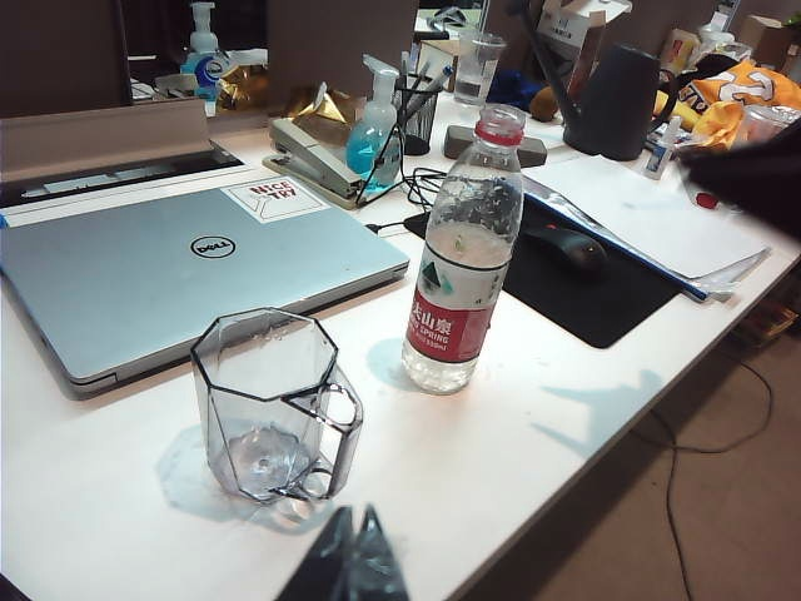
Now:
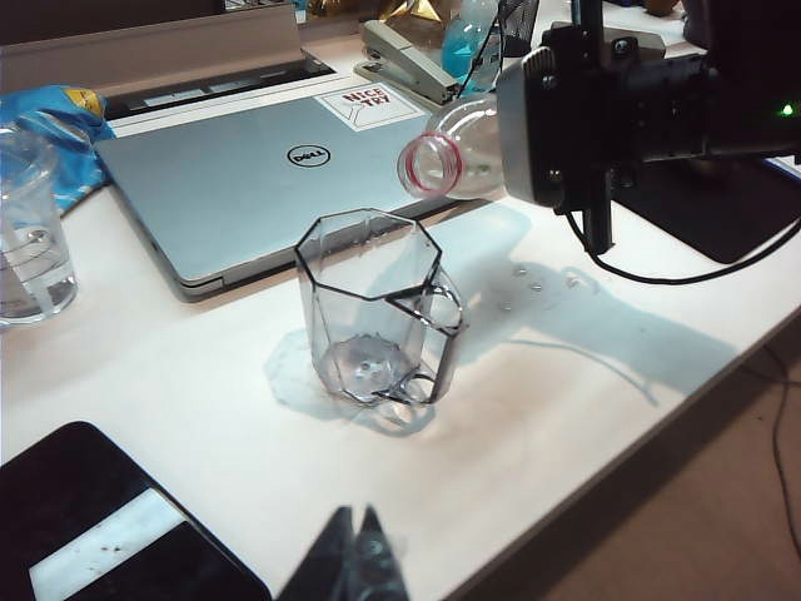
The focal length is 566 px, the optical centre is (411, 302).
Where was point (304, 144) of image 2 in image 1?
[209, 235]
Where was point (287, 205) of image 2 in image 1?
[188, 298]
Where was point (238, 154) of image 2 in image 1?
[139, 245]
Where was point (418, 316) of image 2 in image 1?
[314, 415]
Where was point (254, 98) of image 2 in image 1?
[160, 187]
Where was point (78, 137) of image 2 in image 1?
out of view
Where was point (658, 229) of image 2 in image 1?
[542, 317]
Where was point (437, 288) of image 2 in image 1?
[333, 386]
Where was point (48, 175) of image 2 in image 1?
out of view
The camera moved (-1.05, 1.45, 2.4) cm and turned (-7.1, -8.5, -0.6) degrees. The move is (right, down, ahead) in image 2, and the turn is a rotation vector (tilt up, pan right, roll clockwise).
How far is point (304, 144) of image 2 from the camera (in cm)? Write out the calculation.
In image 1: (209, 235)
Lens distortion: small
Corrected for the turn = (209, 235) rotated by (7.1, 8.5, 0.6) degrees = (297, 165)
Parallax in y = 165 - 144 = 21 px
Pixels from centre = 165 - 302 = -137 px
Depth = (focal length * move down - pixels from centre * move ahead) / parallax = (566 * 1.45 - (-137) * 2.4) / 21 = (820.7 - (-328.8)) / 21 = 1149.5 / 21 = 54.7 cm
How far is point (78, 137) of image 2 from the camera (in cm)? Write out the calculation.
In image 1: out of view, so can't triangulate
Estimated depth ≈ 52.0 cm
